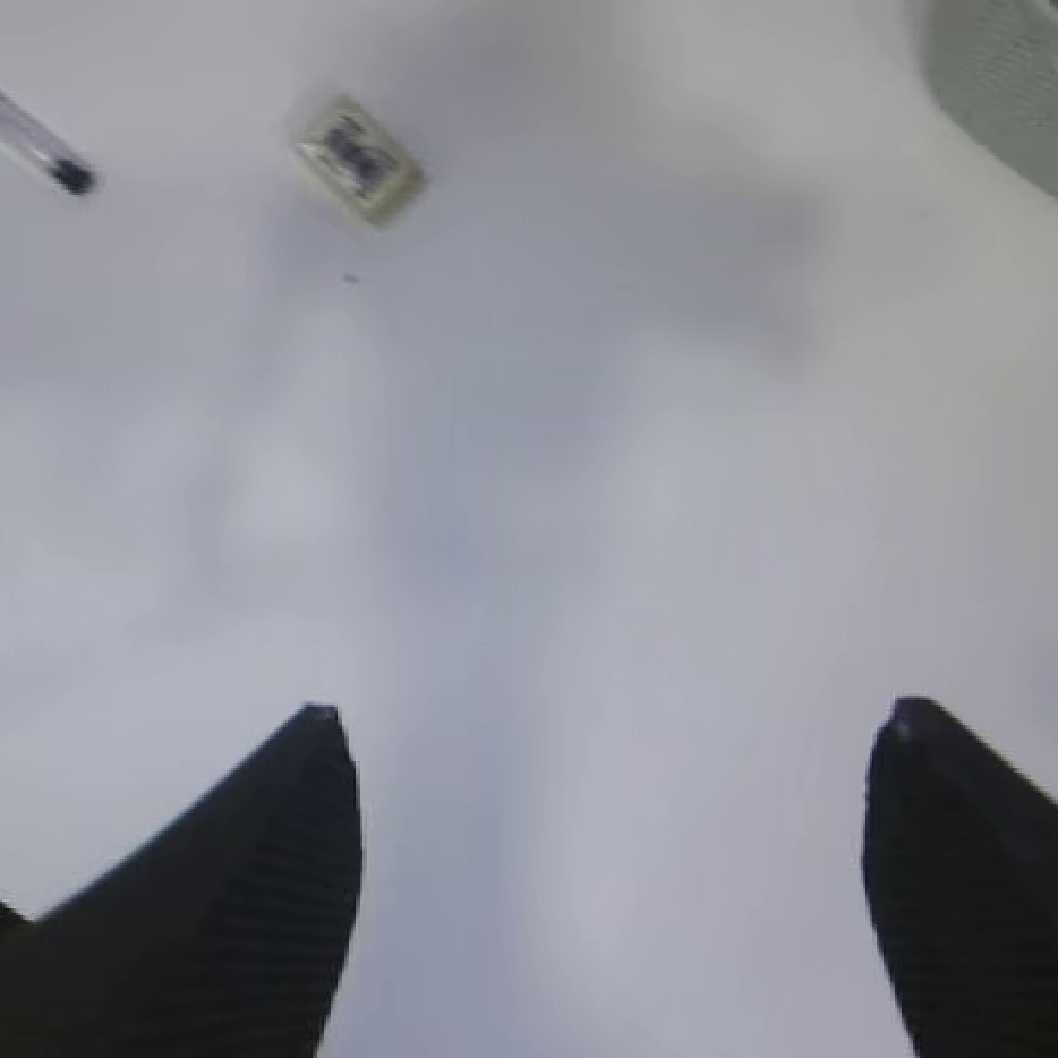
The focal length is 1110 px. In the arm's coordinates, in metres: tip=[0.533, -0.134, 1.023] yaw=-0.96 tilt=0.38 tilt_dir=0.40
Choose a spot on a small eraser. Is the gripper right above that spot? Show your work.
Small eraser: at (350, 148)
Going straight down, the gripper lands at: (530, 543)
Offset right in the picture ~ -0.054 m
Offset up in the picture ~ 0.121 m
Picture right, in the arm's axes = (cos(yaw), sin(yaw)) = (cos(-0.96), sin(-0.96)) = (0.574, -0.819)
Picture up, in the arm's axes = (-sin(yaw), cos(yaw)) = (0.819, 0.574)
Move = offset right * picture right + offset up * picture up = -0.054 * (0.574, -0.819) + 0.121 * (0.819, 0.574) = (0.068, 0.114) m
Target = tip + move = (0.533, -0.134) + (0.068, 0.114) = (0.601, -0.020) m
Distance to move = sqrt(0.068**2 + 0.114**2) = 0.133 m
Lined up (within 0.02 m)? 0.133 >= 0.02, so no
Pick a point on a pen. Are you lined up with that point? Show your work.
Pen: at (7, 123)
Going straight down, the gripper lands at: (530, 543)
Offset right in the picture ~ -0.157 m
Offset up in the picture ~ 0.128 m
Picture right, in the arm's axes = (cos(yaw), sin(yaw)) = (cos(-0.96), sin(-0.96)) = (0.574, -0.819)
Picture up, in the arm's axes = (-sin(yaw), cos(yaw)) = (0.819, 0.574)
Move = offset right * picture right + offset up * picture up = -0.157 * (0.574, -0.819) + 0.128 * (0.819, 0.574) = (0.015, 0.202) m
Target = tip + move = (0.533, -0.134) + (0.015, 0.202) = (0.548, 0.068) m
Distance to move = sqrt(0.015**2 + 0.202**2) = 0.203 m
Lined up (within 0.02 m)? 0.203 >= 0.02, so no
